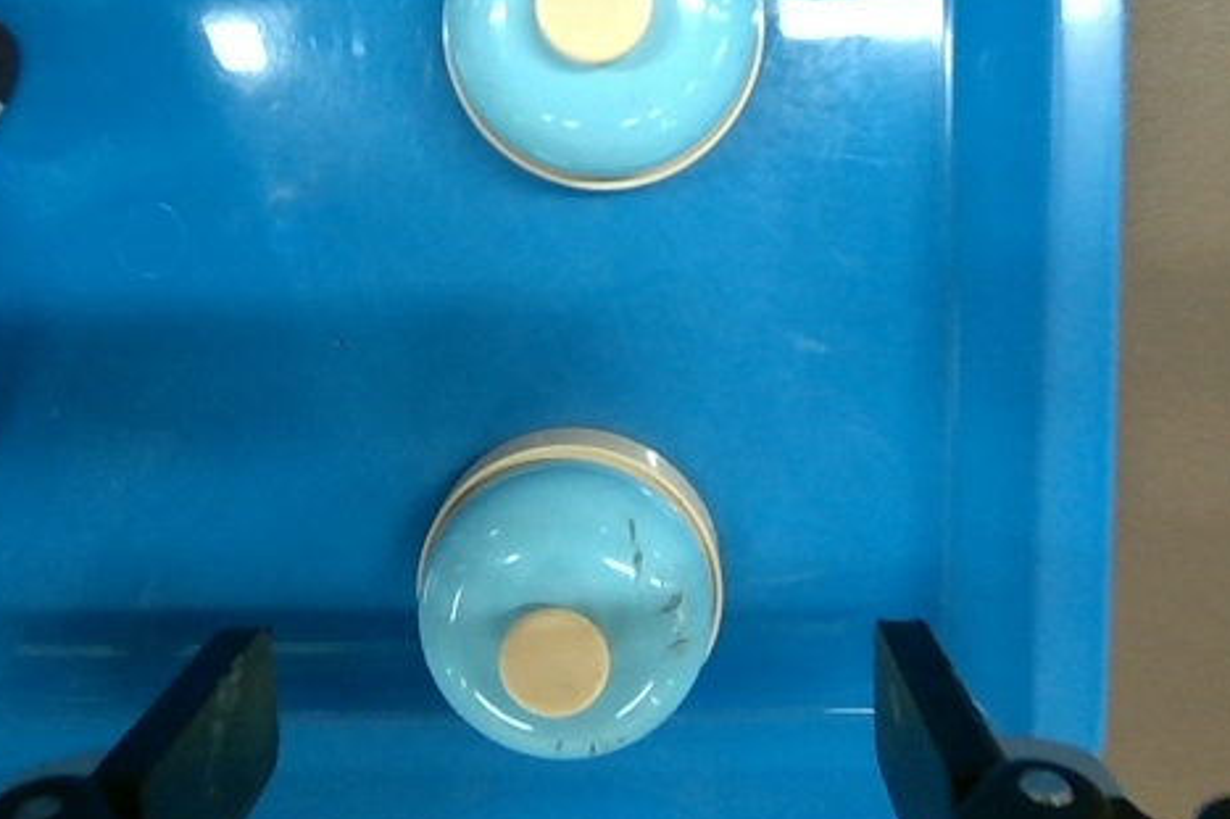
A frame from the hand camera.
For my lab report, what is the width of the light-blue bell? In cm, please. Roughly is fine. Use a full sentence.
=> The width of the light-blue bell is 6 centimeters.
